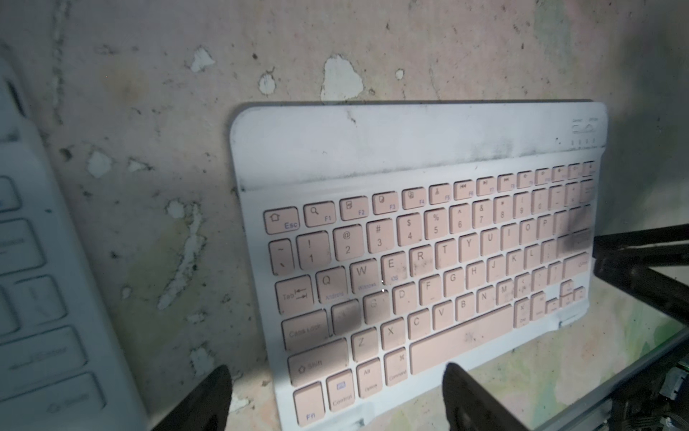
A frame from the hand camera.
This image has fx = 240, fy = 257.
The image puts the spot at pixel 414,305 at a depth of 13 centimetres.
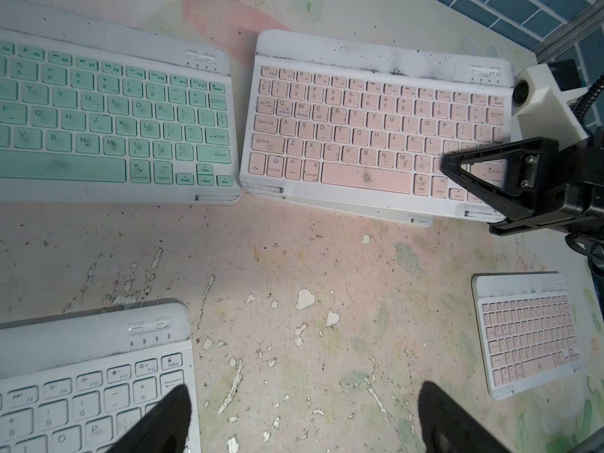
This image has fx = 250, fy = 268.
The image puts the spot at pixel 422,305 at a depth of 30 centimetres.
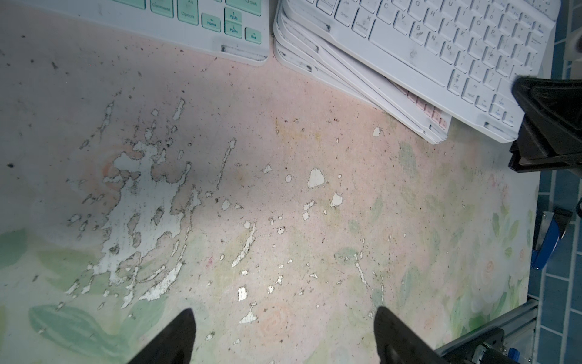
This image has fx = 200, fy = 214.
The image puts the spot at pixel 455,301 at a depth of 34 centimetres.
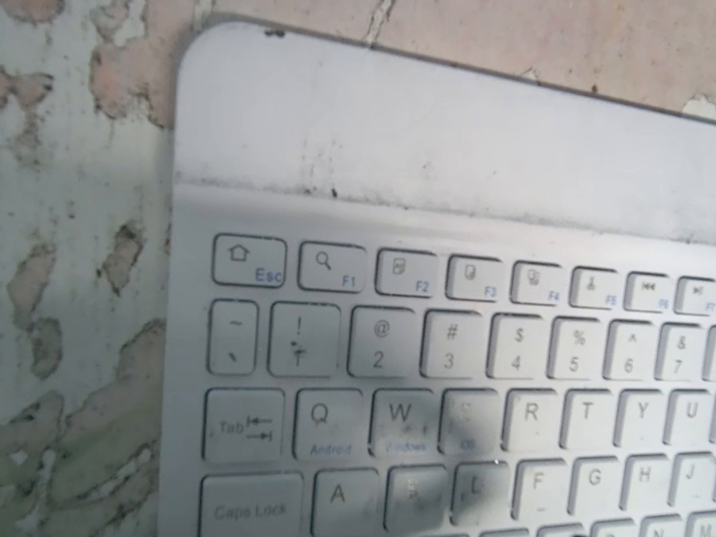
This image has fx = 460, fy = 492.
The image puts the spot at pixel 283,215 at a depth of 9 centimetres.
